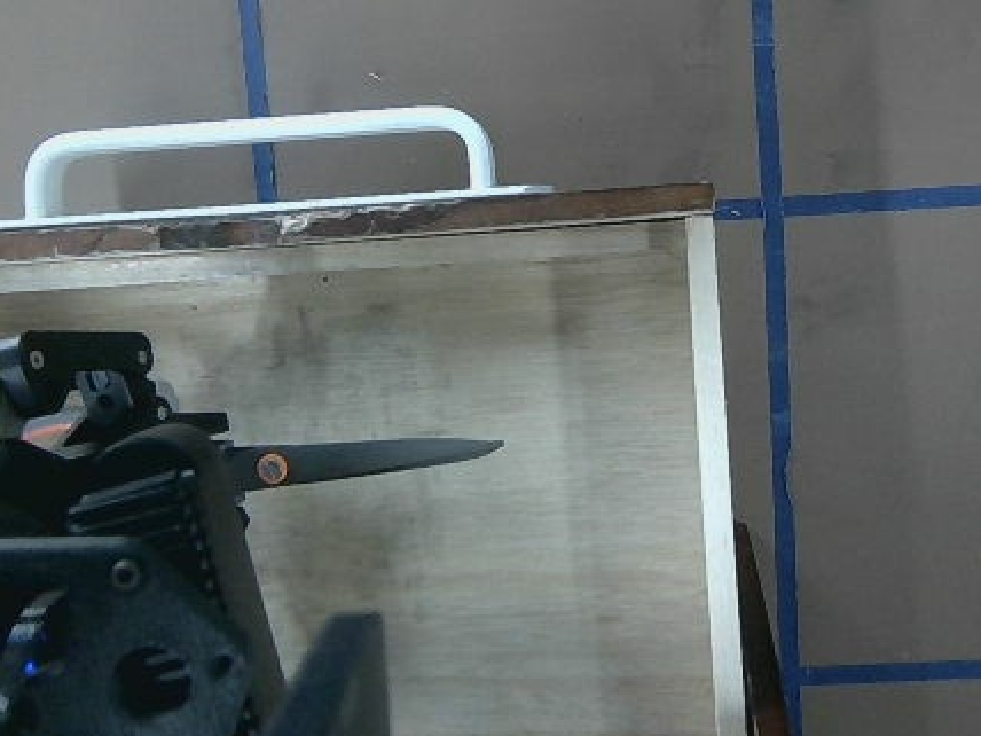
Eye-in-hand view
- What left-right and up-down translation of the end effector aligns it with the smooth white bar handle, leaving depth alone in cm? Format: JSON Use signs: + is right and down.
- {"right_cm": -22.1, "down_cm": -6.3}
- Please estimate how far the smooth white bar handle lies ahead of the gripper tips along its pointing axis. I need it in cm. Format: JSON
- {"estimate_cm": 22.9}
